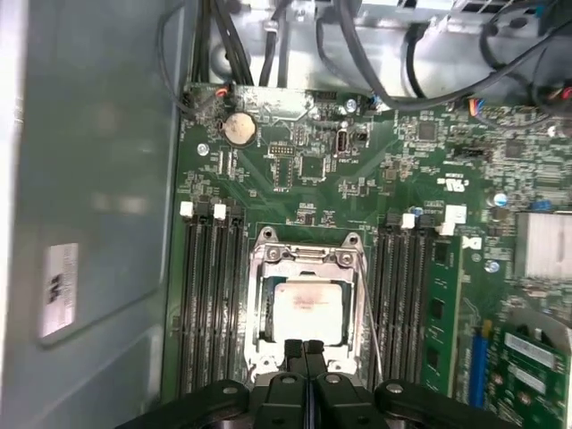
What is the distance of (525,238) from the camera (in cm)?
22.5

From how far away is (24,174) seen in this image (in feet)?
0.326

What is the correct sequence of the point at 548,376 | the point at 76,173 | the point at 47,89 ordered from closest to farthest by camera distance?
the point at 47,89
the point at 76,173
the point at 548,376

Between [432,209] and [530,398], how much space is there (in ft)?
0.378

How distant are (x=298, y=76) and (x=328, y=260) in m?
0.129

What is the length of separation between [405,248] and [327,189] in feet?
0.208

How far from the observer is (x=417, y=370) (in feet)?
0.748

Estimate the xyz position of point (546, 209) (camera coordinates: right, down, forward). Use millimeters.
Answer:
(173, -6, 231)

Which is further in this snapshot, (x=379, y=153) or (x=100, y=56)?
(x=379, y=153)

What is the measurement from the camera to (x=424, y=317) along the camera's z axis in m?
0.226

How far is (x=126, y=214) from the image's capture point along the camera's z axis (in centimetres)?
17.0

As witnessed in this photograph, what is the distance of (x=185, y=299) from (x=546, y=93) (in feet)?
0.900

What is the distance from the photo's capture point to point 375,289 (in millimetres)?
230

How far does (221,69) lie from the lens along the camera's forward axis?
0.248 metres

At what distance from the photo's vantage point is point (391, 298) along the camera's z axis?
0.750 ft

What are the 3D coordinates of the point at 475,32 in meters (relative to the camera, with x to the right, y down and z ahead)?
(0.136, -0.132, 0.248)

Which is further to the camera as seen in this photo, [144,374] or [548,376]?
[144,374]

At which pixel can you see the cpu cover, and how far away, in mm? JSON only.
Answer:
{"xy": [261, 305], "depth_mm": 230}
